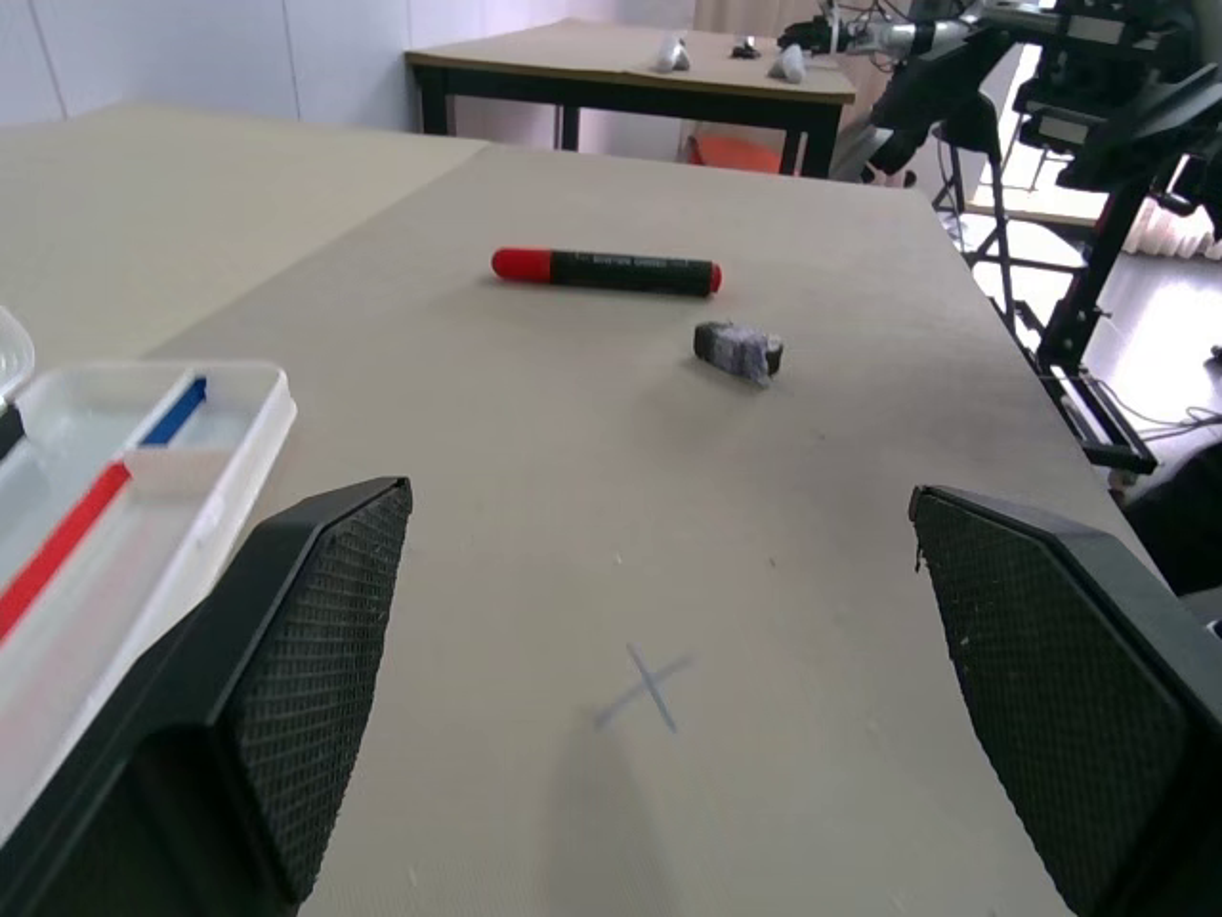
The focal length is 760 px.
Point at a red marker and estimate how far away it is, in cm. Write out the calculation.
Position in the image: (604, 272)
Edge pixels: (491, 262), (721, 280)
Apparent size = √((721 - 491)² + (280 - 262)²) = 231 px
Actual size ≈ 12.9 cm
Depth = focal length × actual size / apparent size = 760 × 12.9 / 231 = 42.4 cm
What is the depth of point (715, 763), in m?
0.17
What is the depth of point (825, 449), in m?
0.29
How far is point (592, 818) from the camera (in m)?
0.15
